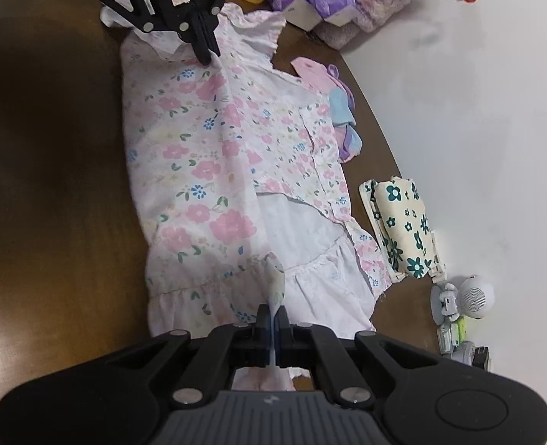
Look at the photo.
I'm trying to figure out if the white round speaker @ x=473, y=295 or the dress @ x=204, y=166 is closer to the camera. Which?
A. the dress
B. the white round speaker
A
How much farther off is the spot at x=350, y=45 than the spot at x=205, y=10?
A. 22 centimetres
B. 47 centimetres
B
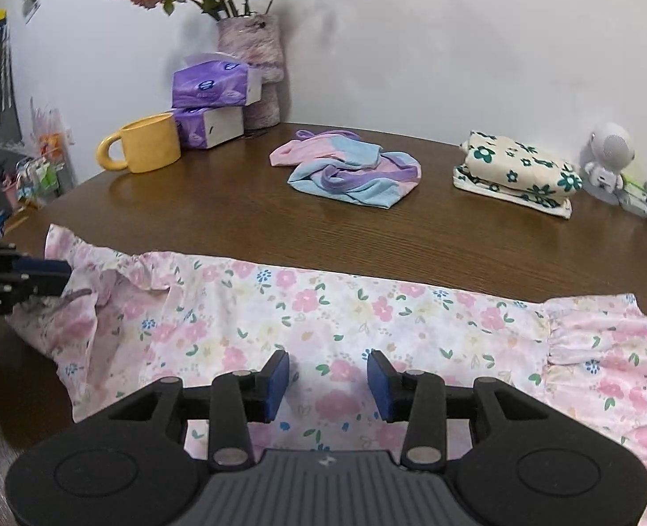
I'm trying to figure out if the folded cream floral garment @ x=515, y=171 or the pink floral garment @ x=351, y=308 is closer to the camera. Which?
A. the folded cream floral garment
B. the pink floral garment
B
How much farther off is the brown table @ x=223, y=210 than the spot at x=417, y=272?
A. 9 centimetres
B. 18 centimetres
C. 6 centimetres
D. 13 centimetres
A
